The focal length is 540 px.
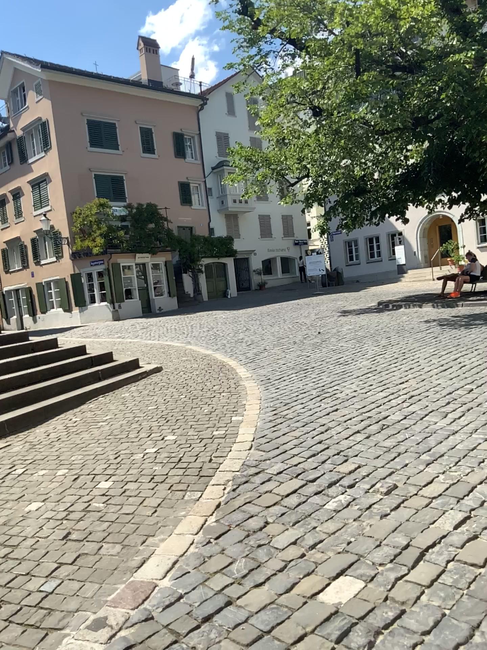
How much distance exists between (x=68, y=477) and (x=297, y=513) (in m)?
1.84

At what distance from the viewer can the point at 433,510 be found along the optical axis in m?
2.81

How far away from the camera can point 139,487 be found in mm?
3650

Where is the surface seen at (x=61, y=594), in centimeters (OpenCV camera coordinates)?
(-84, 123, 246)

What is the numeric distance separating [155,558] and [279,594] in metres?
0.71

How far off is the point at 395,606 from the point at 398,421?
2.21 m

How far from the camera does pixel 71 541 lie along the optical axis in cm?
295

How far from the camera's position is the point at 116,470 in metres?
4.05

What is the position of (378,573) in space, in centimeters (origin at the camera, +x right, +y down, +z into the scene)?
(57, 108, 232)

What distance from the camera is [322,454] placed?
12.5 ft

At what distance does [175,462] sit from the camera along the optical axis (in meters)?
4.03

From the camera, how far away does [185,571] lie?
8.35ft

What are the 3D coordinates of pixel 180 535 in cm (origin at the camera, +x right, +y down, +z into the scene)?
(-34, 114, 289)

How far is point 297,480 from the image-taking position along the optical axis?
136 inches

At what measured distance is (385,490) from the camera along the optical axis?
3.14m
